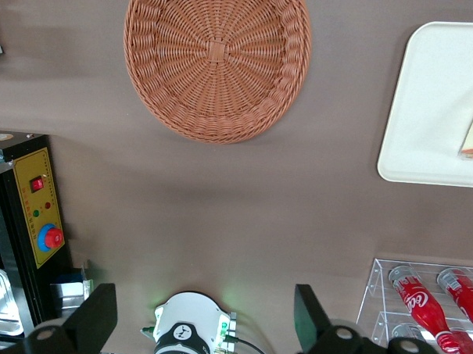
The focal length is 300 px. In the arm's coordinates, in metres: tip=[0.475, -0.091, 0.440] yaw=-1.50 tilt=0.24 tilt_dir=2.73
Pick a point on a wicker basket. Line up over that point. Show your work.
Wicker basket: at (218, 66)
Going straight down, the gripper lands at: (246, 139)
Gap right in the image ≈ -0.050 m
Gap up in the image ≈ 0.118 m
Image right, in the arm's axes = (cos(yaw), sin(yaw)) = (cos(-1.50), sin(-1.50)) = (0.071, -0.997)
Image up, in the arm's axes = (-sin(yaw), cos(yaw)) = (0.997, 0.071)
Move = gap right · image right + gap up · image up = -0.050 · (0.071, -0.997) + 0.118 · (0.997, 0.071) = (0.114, 0.058) m
New position = tip + move = (0.475, -0.091) + (0.114, 0.058) = (0.589, -0.033) m
Distance to move = √(0.114² + 0.058²) = 0.128 m
Lined up to begin with (within 0.02 m)? 0.128 ≥ 0.02, so no
